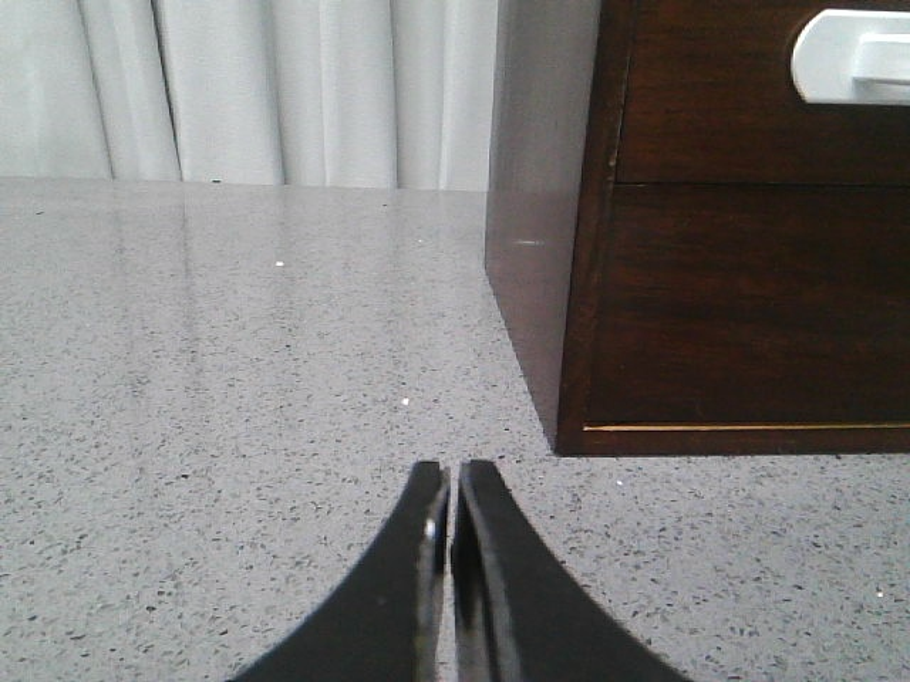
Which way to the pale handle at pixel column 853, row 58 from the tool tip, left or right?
Right

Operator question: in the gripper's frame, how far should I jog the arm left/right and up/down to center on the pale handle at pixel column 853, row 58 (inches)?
Right by 5.3 inches, up by 2.7 inches

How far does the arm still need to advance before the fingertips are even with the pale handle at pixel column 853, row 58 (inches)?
~5.8 inches

